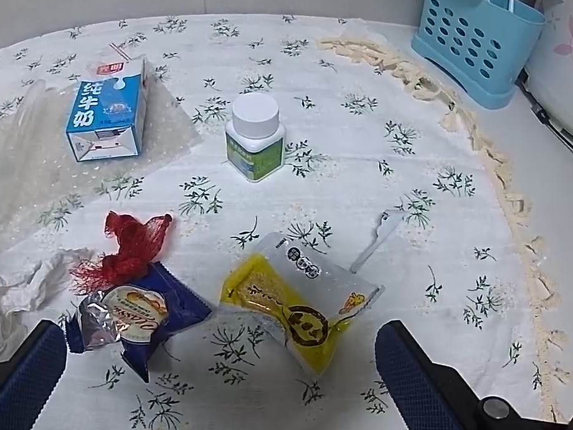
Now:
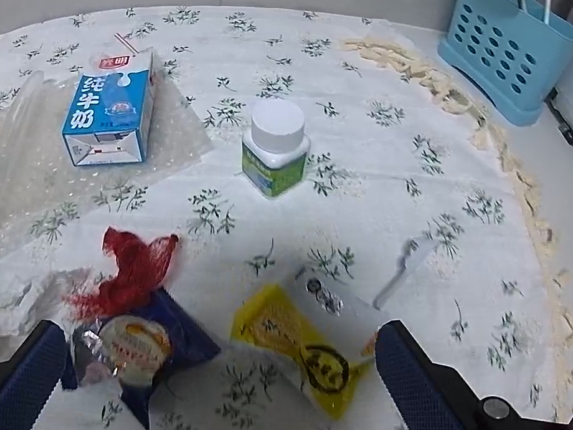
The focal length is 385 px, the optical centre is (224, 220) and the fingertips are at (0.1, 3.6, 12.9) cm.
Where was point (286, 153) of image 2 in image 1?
[264, 138]
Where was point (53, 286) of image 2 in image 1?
[61, 265]
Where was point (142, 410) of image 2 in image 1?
[142, 366]
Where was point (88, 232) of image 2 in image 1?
[91, 218]
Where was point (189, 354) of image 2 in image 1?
[183, 316]
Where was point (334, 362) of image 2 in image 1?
[314, 320]
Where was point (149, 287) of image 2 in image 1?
[147, 260]
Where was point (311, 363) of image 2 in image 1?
[294, 321]
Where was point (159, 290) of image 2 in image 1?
[155, 263]
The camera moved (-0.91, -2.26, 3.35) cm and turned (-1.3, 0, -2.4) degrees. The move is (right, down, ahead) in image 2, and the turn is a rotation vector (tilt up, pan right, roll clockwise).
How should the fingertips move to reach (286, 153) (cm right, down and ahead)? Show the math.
Match in image 1: (264, 138)
Lens distortion: small
With the camera's turn undone = (264, 138) rotated by (1.3, 0, 2.4) degrees = (268, 131)
Disparity in y = 131 − 153 = -22 px
Pixels from centre = 131 − 220 = -89 px
Depth = (focal length × move down − pixels from centre × move ahead) ÷ disparity = (385 × (-2.26) − (-89) × 3.35) ÷ (-22) = (-870.1 − (-298.15)) ÷ (-22) = -571.95 ÷ (-22) = 26.0 cm
Right of the camera = (x − centre x) × depth ÷ focal length = (286 − 224) × 26.0 ÷ 385 = 4.2 cm
Down from the camera = (y − centre y) × depth ÷ focal length = (153 − 220) × 26.0 ÷ 385 = -4.5 cm
From the fingertips = (right, down, depth) − fingertips = (4.2, -4.5, 26.0) − (0.1, 3.6, 12.9) = (4.1, -8.1, 13.1) cm
If I closed now, would that point be between the fingertips? no
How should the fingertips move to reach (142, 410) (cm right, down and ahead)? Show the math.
Match in image 1: (142, 366)
Lens distortion: too large to triangulate
Estimated depth ≈ 18.9 cm
Right of the camera ≈ -4.5 cm
Down from the camera ≈ 10.4 cm
From the fingertips = (right, down, depth) − fingertips = (-4.5, 10.4, 18.9) − (0.1, 3.6, 12.9) = (-4.6, 6.8, 6.0) cm
If I closed now, would that point be between the fingertips? no
